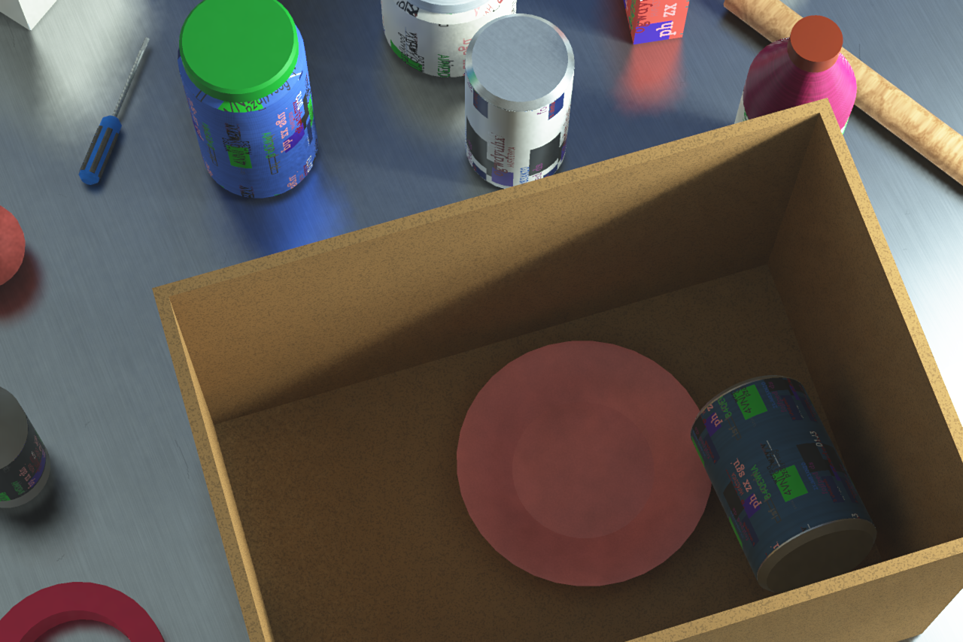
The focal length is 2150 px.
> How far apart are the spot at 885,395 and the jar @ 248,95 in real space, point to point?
0.41m
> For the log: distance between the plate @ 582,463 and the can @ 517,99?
0.23m
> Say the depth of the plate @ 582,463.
1.32m
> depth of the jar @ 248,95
1.26m
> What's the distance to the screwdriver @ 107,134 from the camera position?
1.39m
